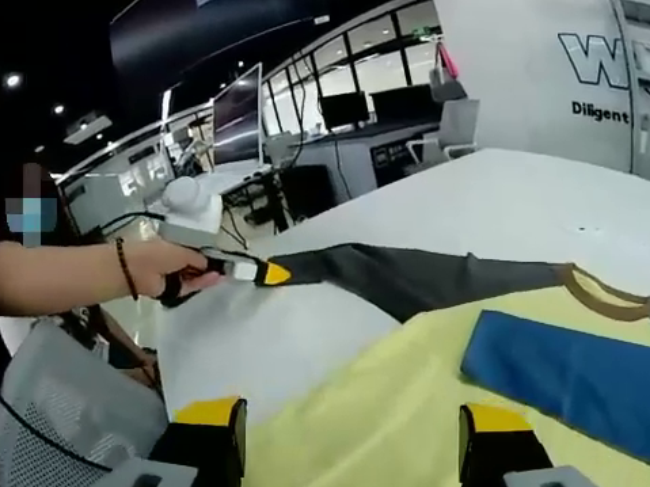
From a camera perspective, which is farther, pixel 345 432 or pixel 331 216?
pixel 331 216

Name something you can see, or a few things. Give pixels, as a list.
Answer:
- dark beaded bracelet (125, 267)

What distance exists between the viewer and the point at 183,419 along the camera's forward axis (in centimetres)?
7.7

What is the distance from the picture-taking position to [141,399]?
0.742 feet

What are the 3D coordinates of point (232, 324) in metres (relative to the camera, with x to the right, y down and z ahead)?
(-0.120, 0.102, 0.344)

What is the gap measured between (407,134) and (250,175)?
2.023 m

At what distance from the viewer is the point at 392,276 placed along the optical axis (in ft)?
1.119

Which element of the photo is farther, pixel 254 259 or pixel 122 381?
pixel 254 259

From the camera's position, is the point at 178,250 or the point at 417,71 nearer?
the point at 178,250

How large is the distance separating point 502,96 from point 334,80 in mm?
3098

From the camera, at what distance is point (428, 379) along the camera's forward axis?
19.9 cm

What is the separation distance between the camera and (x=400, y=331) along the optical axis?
0.247 metres

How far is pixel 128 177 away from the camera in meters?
4.146

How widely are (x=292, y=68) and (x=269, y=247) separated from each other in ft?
18.248

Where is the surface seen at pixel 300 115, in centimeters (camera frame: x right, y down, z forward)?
(-50.5, -251.5, 523.7)

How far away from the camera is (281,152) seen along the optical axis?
3330 millimetres

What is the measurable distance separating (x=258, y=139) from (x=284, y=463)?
1.886 feet

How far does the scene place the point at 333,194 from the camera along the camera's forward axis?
8.558 ft
